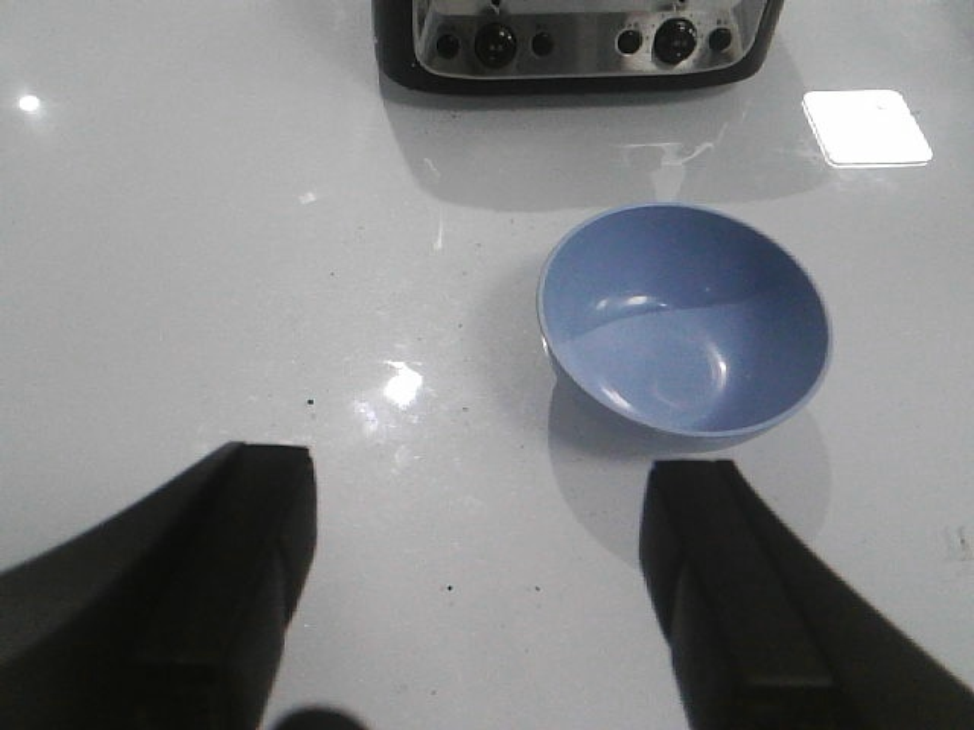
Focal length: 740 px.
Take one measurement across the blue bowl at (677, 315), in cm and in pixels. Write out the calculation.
True size ≈ 13.3 cm
Opposite edges: (550, 254), (816, 387)
Apparent size = √((816 − 550)² + (387 − 254)²) = 297 px
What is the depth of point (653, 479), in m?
0.11
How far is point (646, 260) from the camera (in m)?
0.40
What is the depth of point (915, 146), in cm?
49.9
